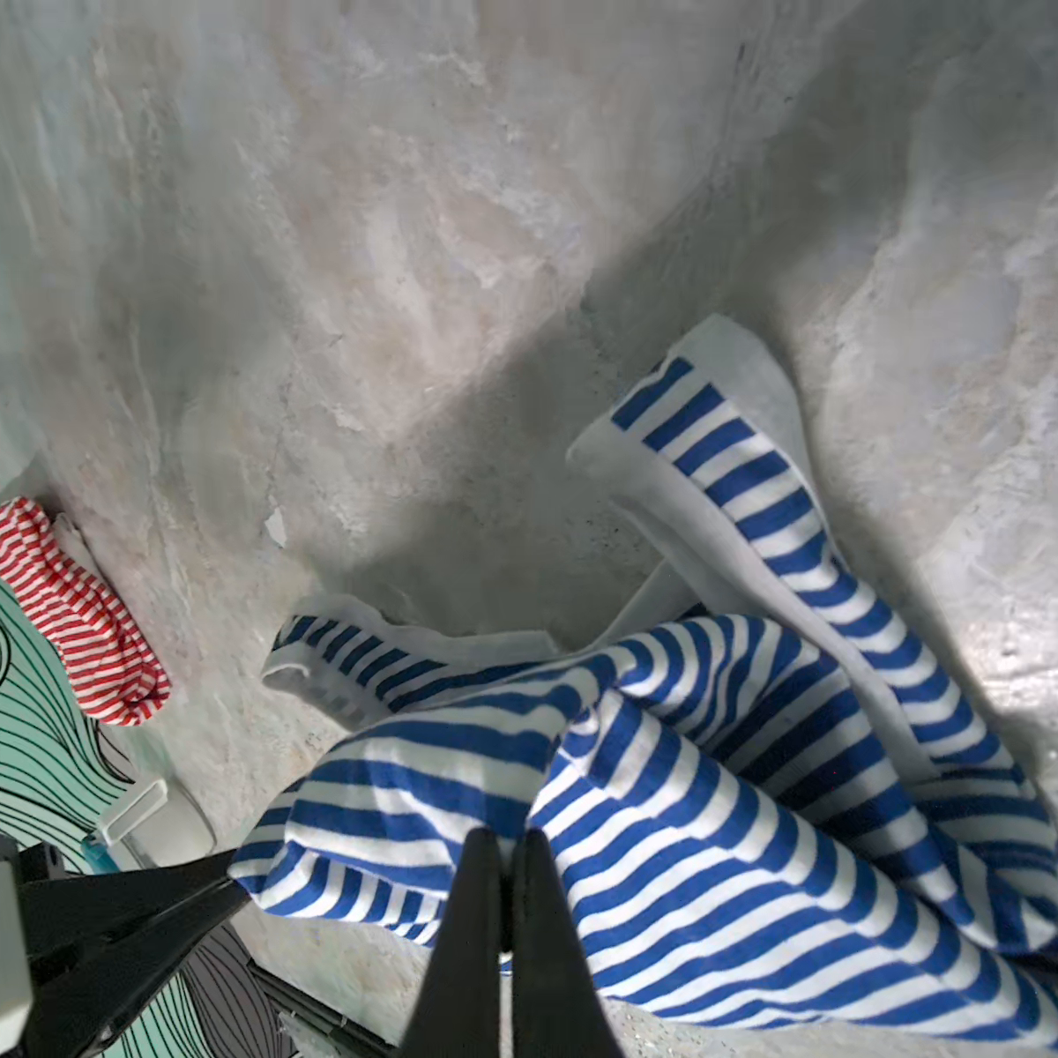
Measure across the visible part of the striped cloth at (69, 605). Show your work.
Actual size ≈ 19.2 cm
Endpoints: (3, 505), (144, 720)
Size in the image = √((144 − 3)² + (720 − 505)²) = 257 px
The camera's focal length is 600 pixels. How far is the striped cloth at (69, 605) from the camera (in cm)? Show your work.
Depth = focal length × actual size / size in the image = 600 × 19.2 / 257 = 44.8 cm
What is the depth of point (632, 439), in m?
0.123
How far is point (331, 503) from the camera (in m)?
0.239
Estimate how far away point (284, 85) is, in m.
0.170
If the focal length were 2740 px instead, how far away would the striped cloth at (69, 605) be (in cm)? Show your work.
Depth = focal length × actual size / size in the image = 2740 × 19.2 / 257 = 204.7 cm
